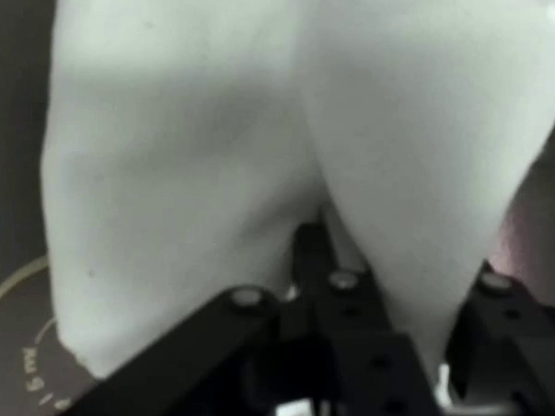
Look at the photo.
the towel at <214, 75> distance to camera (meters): 0.145
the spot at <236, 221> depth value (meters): 0.155
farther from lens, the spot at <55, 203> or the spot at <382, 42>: spot at <55, 203>
